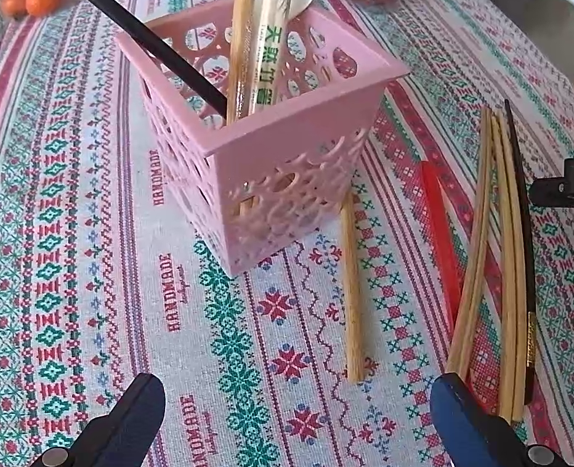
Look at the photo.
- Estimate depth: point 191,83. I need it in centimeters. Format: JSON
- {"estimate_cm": 13.5}
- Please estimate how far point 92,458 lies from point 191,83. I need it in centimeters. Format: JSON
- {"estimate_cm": 12.8}
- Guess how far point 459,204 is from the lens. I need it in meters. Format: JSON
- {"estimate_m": 0.217}
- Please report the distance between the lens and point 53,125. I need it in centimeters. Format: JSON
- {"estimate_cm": 21.7}
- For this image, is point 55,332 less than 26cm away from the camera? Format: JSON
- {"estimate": true}
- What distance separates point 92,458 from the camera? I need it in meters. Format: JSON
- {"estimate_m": 0.064}
